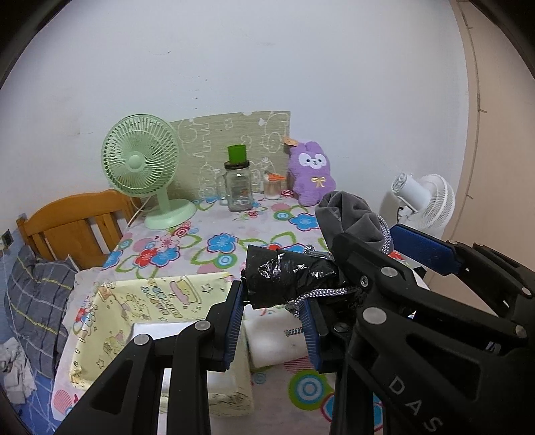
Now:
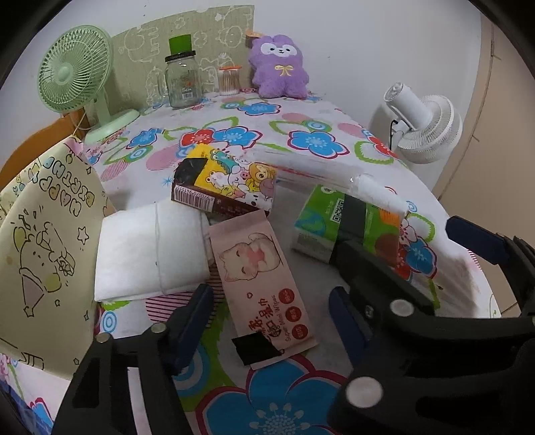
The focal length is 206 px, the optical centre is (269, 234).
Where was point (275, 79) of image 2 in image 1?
[312, 191]
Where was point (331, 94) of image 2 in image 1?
[349, 189]
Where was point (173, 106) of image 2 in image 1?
[230, 208]
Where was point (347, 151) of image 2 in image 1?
hidden
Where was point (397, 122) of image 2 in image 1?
[402, 208]
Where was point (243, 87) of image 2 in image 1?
[282, 189]
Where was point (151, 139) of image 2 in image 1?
[230, 247]
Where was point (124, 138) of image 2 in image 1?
[196, 237]
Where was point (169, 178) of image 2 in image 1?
hidden
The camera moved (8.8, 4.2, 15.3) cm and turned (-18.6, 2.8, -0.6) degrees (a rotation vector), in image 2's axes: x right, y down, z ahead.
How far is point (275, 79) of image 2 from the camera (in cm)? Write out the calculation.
In image 1: (312, 191)
Lens distortion: too large to triangulate
Depth: about 37.0 cm
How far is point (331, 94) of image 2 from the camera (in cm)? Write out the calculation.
In image 1: (349, 189)
Lens distortion: too large to triangulate
Depth: about 54.0 cm
